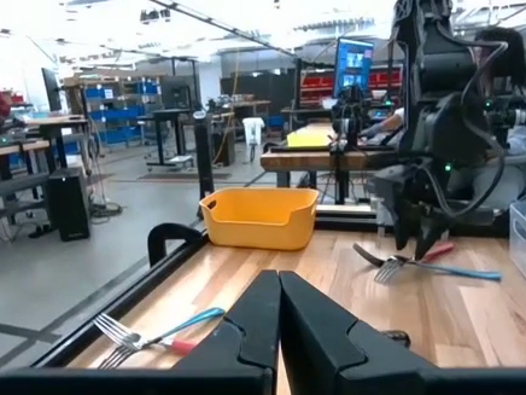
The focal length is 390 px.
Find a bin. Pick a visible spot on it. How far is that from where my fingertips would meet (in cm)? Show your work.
Where the fingertips would meet: at (281, 289), depth ≈ 11.0 cm
Bin: at (264, 228), depth ≈ 66.9 cm
Ahead = object depth - fingertip depth = 66.9 - 11.0 = 55.9 cm
Right of the fingertips ≈ 2.4 cm
Down from the fingertips ≈ -0.6 cm
Straight-line distance = √(ahead² + right² + down²) = √(55.9² + 2.4² + (-0.6)²) = 56.0 cm
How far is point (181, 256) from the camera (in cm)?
65.3
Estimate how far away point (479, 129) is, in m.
0.44
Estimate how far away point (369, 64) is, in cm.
301.9
